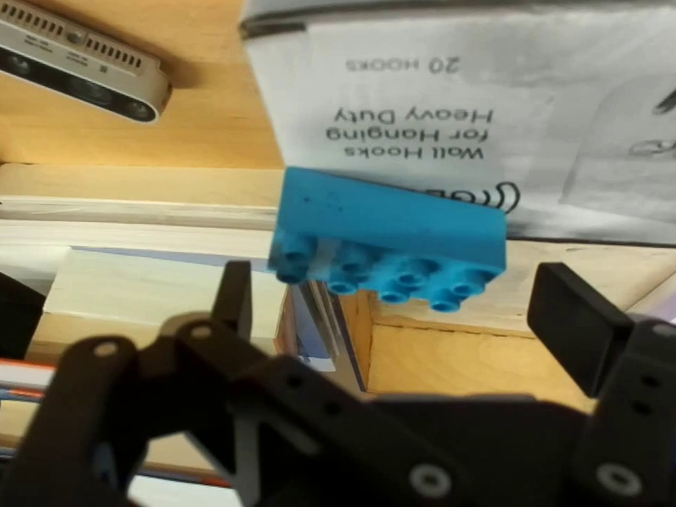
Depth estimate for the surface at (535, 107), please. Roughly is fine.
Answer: approximately 11 cm
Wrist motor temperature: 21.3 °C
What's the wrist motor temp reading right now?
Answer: The wrist motor temperature reads 21.3 °C.
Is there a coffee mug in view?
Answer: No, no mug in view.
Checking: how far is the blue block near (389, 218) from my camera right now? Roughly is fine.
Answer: approximately 15 cm
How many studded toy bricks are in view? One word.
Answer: One
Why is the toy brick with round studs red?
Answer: It isn't red, it's blue.
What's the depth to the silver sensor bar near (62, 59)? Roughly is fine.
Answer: approximately 21 cm
